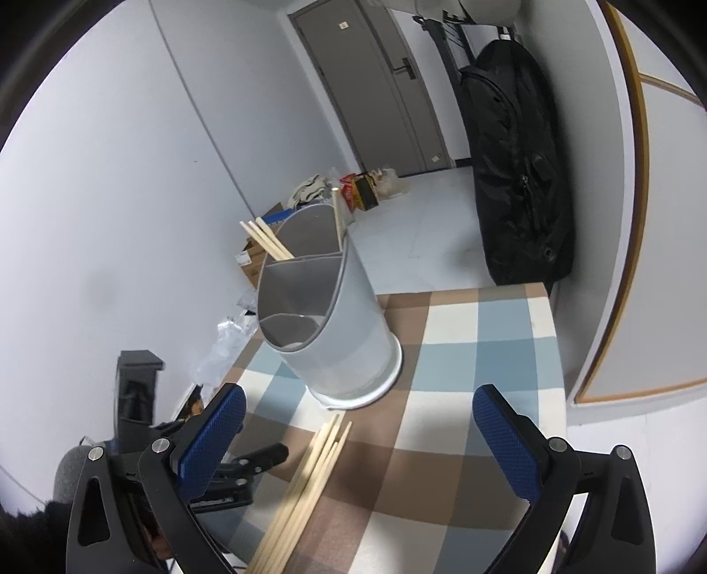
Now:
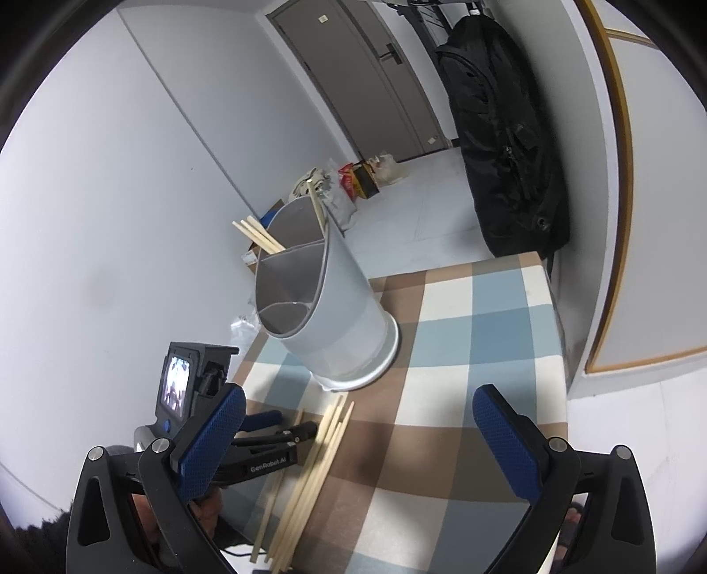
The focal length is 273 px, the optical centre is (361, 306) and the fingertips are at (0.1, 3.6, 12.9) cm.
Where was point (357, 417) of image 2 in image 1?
[354, 438]
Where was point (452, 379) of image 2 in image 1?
[455, 406]
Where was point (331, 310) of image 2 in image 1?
[341, 327]
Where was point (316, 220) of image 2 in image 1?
[334, 231]
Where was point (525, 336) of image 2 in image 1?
[529, 367]
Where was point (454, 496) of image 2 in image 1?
[454, 522]
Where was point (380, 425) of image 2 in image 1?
[378, 447]
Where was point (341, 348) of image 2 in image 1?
[346, 366]
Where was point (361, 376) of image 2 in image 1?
[360, 396]
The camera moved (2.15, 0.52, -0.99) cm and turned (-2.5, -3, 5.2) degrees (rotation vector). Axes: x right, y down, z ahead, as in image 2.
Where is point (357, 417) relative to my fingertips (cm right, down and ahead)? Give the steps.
Match in image 1: (354, 438)
Lens distortion: small
Corrected for the turn = (354, 438) rotated by (2.5, 3, -5.2) degrees = (380, 423)
Shift in x = 380 - 357 = 23 px
Pixels from centre = 380 - 361 = 19 px
Depth = (focal length · move right - pixels from centre · move ahead) / shift = (273 · 2.15 - 19 · (-0.99)) / 23 = (586.95 - (-18.81)) / 23 = 605.76 / 23 = 26.3 cm
Right of the camera ≈ -0.3 cm
Down from the camera ≈ 11.4 cm
From the fingertips = (right, down, depth) - fingertips = (-0.3, 11.4, 26.3) - (0.1, 3.6, 12.9) = (-0.4, 7.8, 13.4) cm
Between the fingers? no
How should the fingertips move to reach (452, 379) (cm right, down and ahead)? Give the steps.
Match in image 1: (455, 406)
Lens distortion: too large to triangulate
Depth ≈ 23.6 cm
Right of the camera ≈ 8.5 cm
Down from the camera ≈ 6.7 cm
From the fingertips = (right, down, depth) - fingertips = (8.5, 6.7, 23.6) - (0.1, 3.6, 12.9) = (8.4, 3.1, 10.7) cm
Between the fingers? no
